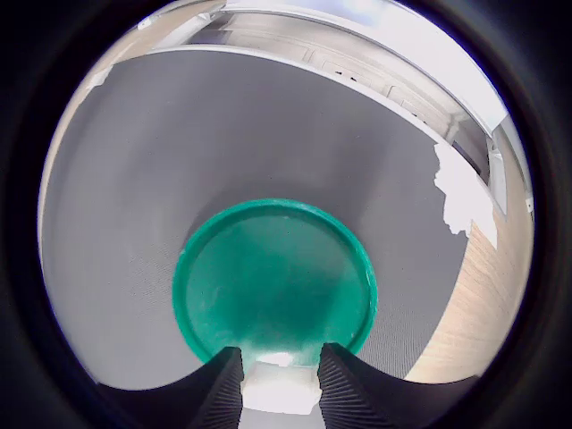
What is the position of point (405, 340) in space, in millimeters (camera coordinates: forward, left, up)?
(100, -60, -61)

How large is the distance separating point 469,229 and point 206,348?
0.509 ft

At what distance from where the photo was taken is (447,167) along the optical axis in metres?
0.110

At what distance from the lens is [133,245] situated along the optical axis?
0.315 feet

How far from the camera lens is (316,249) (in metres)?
0.100

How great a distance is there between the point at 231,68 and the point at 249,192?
0.245 ft

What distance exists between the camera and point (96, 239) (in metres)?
0.094

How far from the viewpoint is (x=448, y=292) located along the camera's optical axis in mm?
104

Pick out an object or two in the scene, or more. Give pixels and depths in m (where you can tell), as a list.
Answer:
- green lid (274,277): 0.098 m
- white terminal (280,390)

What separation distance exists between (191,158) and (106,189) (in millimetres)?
58

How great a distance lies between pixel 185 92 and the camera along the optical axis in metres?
0.105

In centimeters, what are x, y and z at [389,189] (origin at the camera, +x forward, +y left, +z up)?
(10.6, -4.5, 1.4)

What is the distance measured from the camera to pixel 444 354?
0.101 meters

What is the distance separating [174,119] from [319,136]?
72 mm

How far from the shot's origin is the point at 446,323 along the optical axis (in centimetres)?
10.3
